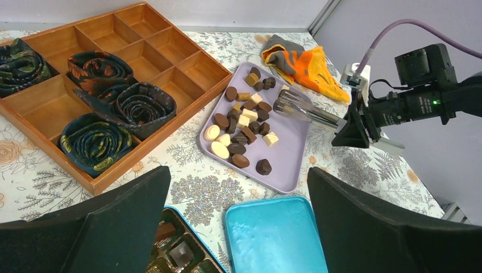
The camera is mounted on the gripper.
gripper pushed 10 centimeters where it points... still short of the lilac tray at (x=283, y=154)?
Yes
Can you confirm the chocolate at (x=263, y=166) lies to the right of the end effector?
Yes
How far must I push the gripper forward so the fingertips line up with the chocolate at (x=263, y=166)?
Looks like 18.5 centimeters.
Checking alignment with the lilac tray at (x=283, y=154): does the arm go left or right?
Right, that's it.
